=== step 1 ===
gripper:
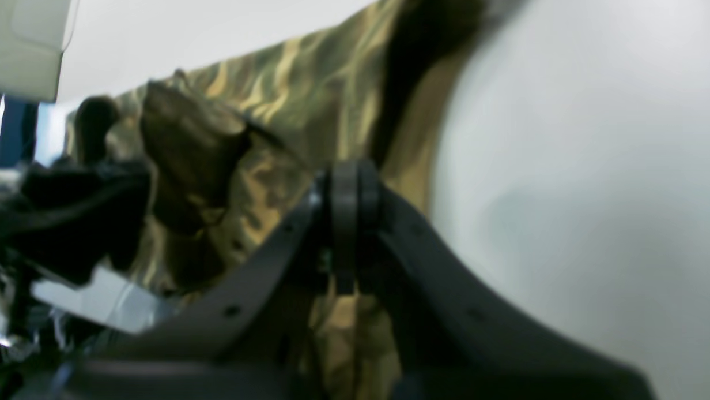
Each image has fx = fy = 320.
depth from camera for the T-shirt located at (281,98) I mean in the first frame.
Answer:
20.4cm
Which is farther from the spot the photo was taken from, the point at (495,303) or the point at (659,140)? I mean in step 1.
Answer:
The point at (659,140)
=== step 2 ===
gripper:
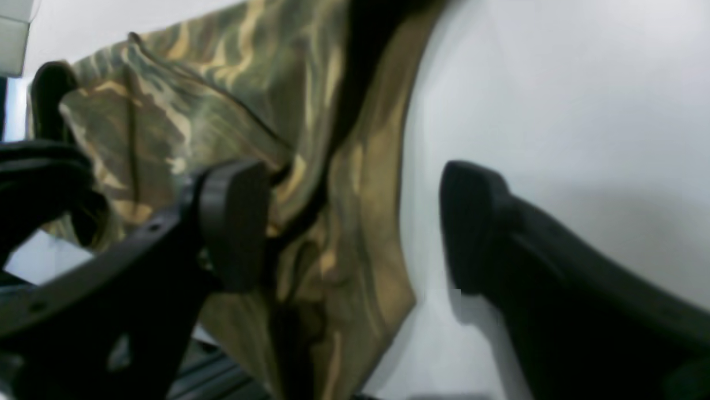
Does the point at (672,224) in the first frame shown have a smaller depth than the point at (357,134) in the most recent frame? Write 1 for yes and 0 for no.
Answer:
1
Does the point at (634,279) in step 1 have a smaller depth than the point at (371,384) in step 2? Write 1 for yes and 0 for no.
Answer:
1
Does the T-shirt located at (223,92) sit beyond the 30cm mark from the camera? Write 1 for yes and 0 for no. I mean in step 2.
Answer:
0
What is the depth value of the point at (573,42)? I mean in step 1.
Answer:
12.5cm
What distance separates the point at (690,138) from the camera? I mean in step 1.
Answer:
10.5cm
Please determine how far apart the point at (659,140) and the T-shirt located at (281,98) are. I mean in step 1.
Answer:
18.5cm
